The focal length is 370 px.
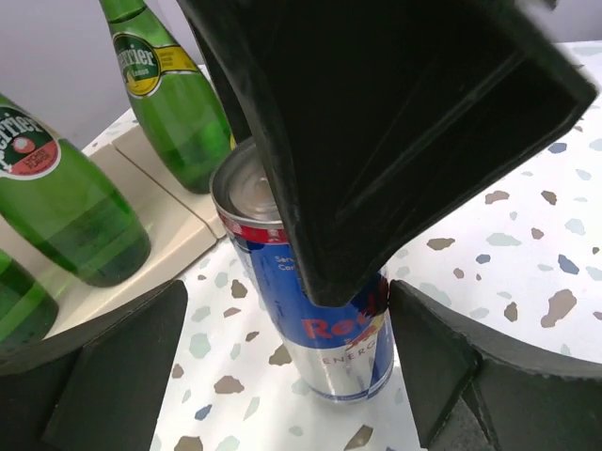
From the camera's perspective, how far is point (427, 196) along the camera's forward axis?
0.291 feet

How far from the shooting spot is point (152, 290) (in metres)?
0.129

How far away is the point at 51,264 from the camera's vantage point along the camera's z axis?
32.4 cm

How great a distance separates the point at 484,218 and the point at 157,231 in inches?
10.54

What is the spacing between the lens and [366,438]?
198mm

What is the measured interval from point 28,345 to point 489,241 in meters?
0.337

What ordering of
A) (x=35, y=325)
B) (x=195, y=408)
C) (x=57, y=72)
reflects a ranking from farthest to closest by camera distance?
1. (x=57, y=72)
2. (x=35, y=325)
3. (x=195, y=408)

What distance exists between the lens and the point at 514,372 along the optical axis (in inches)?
2.47

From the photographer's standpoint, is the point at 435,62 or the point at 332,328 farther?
the point at 332,328

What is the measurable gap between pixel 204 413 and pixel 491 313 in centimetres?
19.0

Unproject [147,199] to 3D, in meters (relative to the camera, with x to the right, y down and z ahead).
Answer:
(-0.156, -0.028, 0.356)

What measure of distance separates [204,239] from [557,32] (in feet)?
1.584

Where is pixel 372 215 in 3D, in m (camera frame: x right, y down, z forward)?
(0.016, -0.003, 0.087)

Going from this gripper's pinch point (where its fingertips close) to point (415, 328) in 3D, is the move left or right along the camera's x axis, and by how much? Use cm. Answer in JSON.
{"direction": "right", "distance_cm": 4.2}

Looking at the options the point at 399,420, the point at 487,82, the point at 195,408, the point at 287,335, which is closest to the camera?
the point at 487,82

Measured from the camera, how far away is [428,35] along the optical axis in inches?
2.46

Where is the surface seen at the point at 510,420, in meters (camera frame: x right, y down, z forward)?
(0.035, 0.033, 0.063)

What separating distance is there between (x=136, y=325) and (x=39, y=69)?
22.44 inches

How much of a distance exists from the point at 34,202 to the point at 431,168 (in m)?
0.243

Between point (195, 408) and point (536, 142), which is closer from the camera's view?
point (536, 142)

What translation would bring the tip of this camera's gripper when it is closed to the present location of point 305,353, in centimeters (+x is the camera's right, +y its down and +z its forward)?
(0.7, 2.7, 0.2)

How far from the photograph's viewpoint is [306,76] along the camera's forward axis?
0.193 ft

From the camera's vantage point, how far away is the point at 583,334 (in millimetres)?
205

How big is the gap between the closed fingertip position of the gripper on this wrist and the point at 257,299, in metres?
0.135

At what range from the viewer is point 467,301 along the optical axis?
235 millimetres

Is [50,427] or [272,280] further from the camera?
[272,280]

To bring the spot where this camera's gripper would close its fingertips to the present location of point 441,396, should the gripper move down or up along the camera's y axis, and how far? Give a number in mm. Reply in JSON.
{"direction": "down", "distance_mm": 19}
